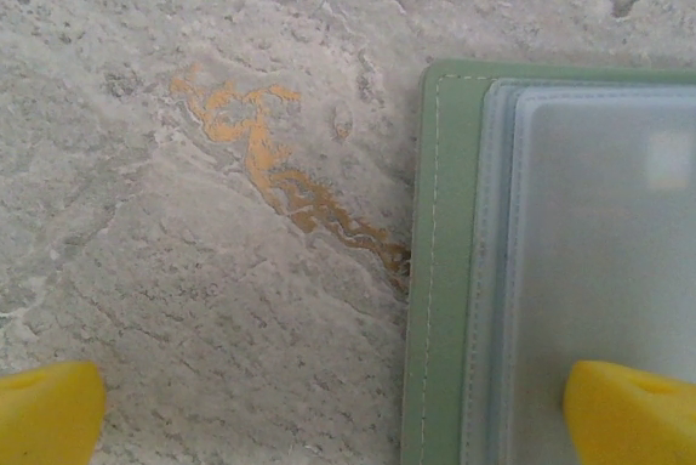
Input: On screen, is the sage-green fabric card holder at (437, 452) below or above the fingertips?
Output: below
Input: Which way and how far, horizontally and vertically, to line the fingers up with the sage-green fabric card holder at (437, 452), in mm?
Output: right 23 mm; down 19 mm
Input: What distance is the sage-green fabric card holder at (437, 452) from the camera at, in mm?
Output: 102 mm
